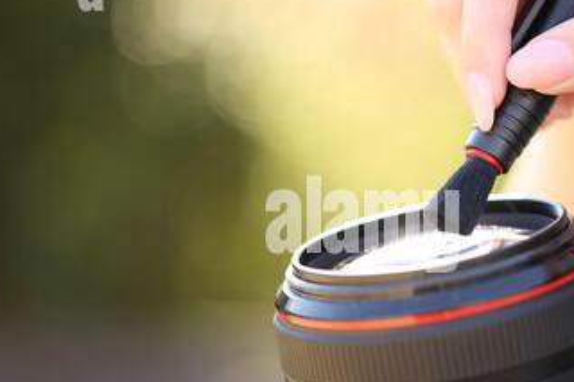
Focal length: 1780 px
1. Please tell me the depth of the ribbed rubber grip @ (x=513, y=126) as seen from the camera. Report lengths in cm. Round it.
48 cm
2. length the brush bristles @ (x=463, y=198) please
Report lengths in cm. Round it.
2 cm
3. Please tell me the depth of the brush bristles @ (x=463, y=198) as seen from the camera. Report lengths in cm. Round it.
47 cm
